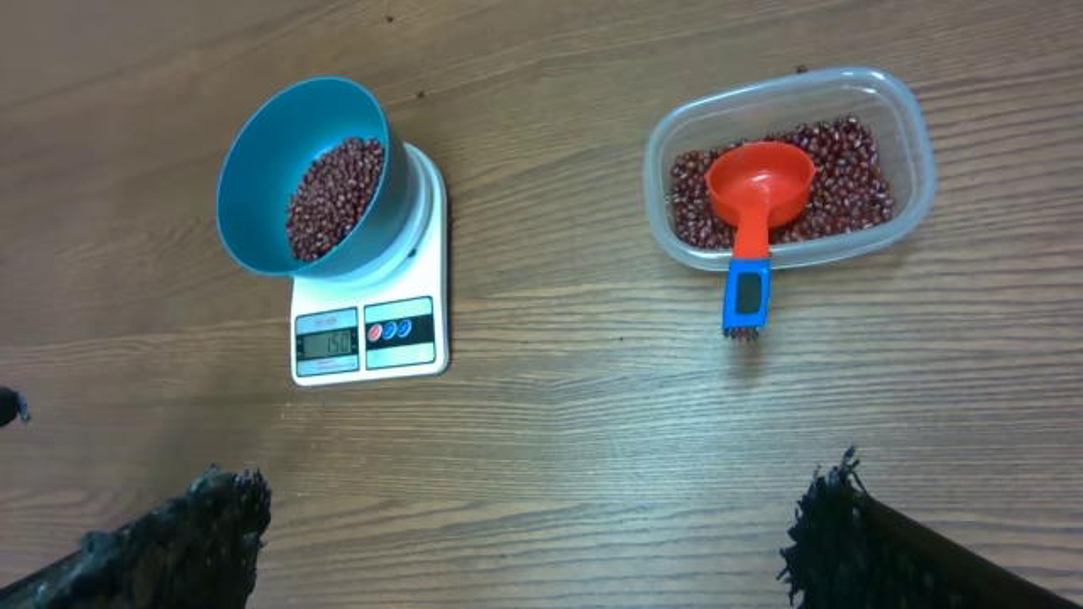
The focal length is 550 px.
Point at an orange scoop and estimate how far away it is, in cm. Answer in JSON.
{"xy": [762, 176], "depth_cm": 35.9}
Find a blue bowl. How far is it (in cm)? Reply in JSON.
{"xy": [325, 110], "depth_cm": 46.6}
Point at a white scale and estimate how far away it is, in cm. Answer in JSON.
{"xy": [369, 313], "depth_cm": 46.6}
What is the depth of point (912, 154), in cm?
31.3
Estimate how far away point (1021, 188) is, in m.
0.347
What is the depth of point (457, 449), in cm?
43.2
